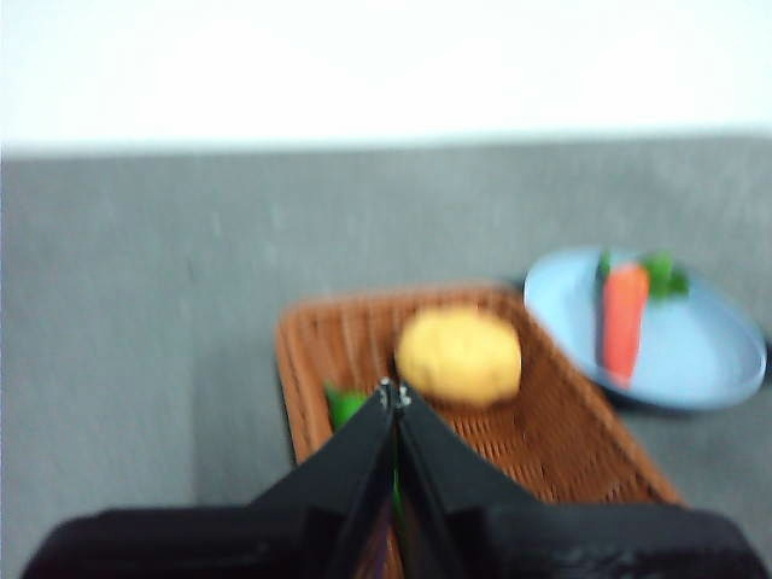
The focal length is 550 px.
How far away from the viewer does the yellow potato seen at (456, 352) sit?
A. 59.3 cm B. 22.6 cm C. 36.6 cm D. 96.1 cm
C
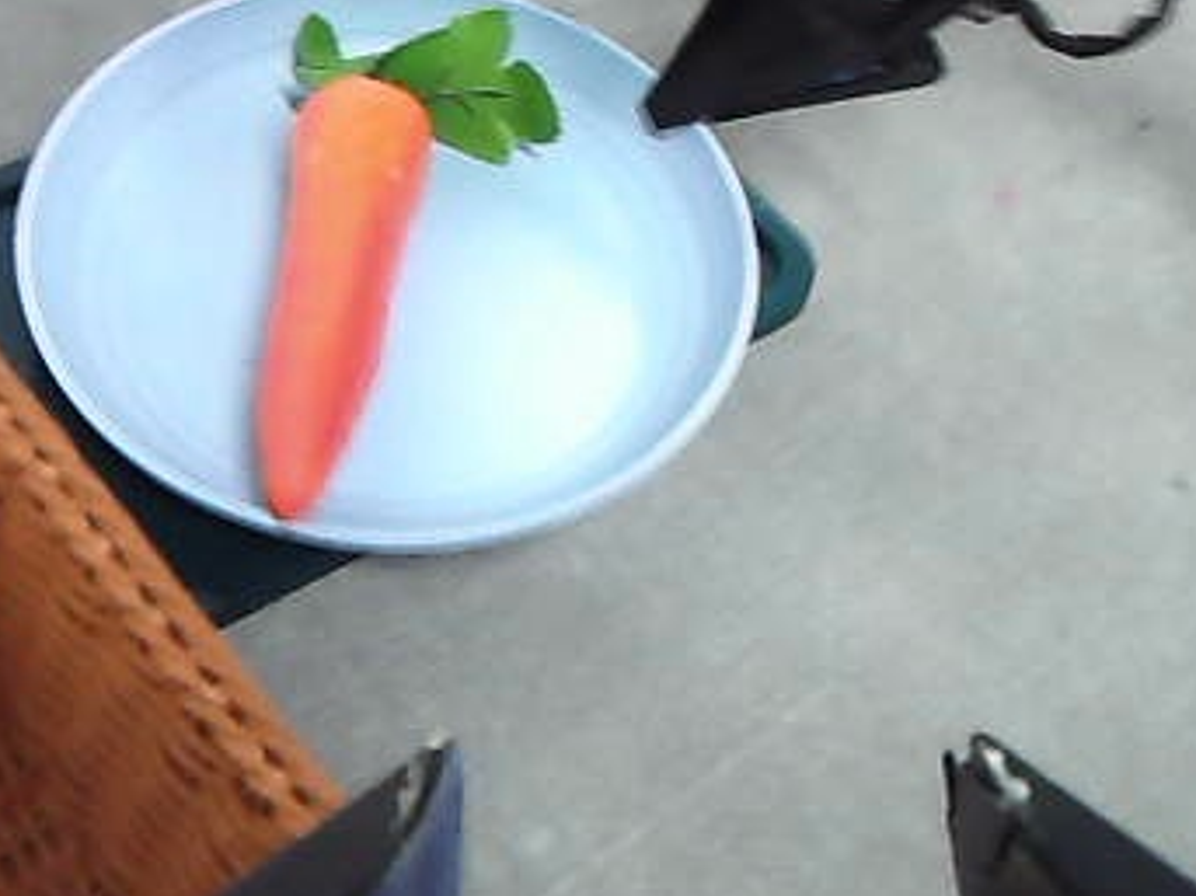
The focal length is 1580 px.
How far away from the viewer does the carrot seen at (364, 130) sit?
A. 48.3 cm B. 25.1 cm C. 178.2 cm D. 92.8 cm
A
